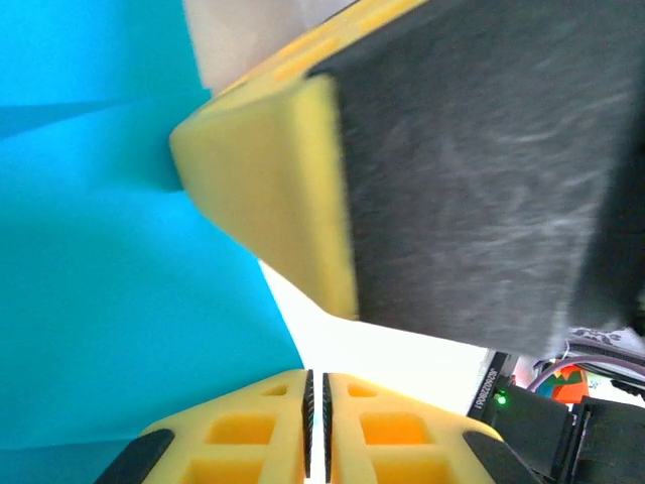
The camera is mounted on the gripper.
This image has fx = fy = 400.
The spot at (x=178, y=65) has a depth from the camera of 0.070 metres.
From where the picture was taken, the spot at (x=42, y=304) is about 0.062 metres away.
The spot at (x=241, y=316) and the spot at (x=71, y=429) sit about 0.040 metres from each other.
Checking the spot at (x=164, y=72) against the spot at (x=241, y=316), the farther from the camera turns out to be the spot at (x=241, y=316).
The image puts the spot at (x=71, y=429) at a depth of 0.070 metres.
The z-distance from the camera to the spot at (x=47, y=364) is 0.065 metres.
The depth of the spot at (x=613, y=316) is 0.061 metres.
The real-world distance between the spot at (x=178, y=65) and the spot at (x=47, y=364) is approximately 0.056 metres.
